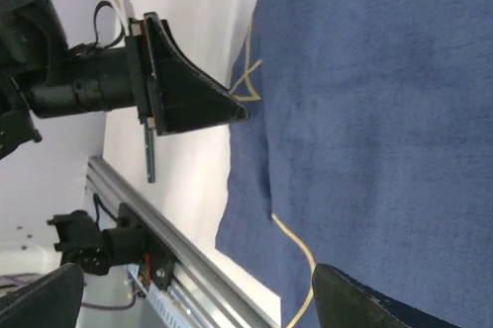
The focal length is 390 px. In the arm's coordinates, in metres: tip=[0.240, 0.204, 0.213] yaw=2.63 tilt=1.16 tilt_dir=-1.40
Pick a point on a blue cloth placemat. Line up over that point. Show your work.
Blue cloth placemat: pixel (390, 153)
Spot straight below the gripper: (435, 234)
Offset right in the image ≈ -0.033 m
Offset up in the image ≈ 0.057 m
Image right, in the arm's axes = (cos(yaw), sin(yaw)) = (cos(2.63), sin(2.63)) = (-0.872, 0.490)
Image up, in the arm's axes = (-sin(yaw), cos(yaw)) = (-0.490, -0.872)
Move = offset right · image right + offset up · image up = -0.033 · (-0.872, 0.490) + 0.057 · (-0.490, -0.872) = (0.001, -0.066) m
Goal = tip + move = (0.240, 0.204) + (0.001, -0.066) = (0.241, 0.138) m
Distance to move = √(0.001² + (-0.066)²) = 0.066 m
Lined up to begin with (within 0.02 m)? 0.066 ≥ 0.02, so no
